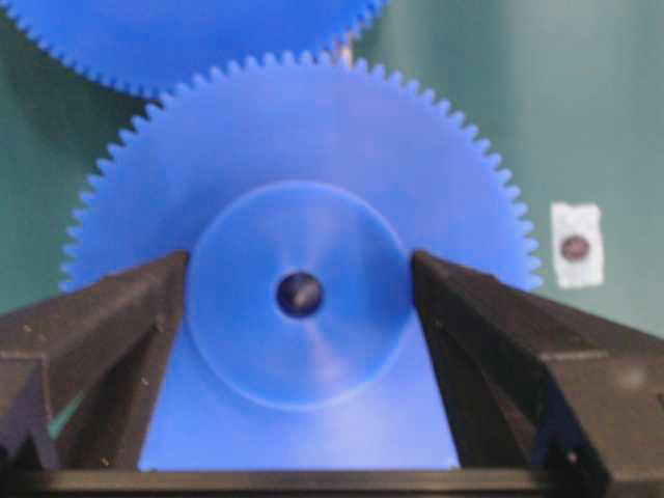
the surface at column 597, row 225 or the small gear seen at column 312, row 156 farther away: the surface at column 597, row 225
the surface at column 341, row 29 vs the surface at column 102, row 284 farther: the surface at column 341, row 29
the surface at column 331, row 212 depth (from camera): 154 mm
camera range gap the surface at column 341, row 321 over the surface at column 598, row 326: 49 mm
